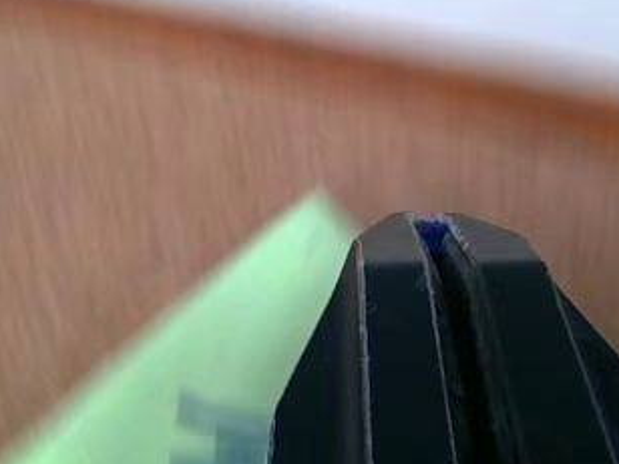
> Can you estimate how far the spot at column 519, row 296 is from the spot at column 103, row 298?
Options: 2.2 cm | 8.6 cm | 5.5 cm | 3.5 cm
8.6 cm
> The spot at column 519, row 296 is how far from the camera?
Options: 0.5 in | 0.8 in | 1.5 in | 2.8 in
2.8 in
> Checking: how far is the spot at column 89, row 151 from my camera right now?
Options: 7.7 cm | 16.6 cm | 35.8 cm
16.6 cm
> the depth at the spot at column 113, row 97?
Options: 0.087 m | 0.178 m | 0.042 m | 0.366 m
0.178 m
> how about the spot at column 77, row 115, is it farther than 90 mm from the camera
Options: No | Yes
Yes
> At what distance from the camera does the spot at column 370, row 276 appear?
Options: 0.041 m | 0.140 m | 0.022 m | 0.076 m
0.076 m
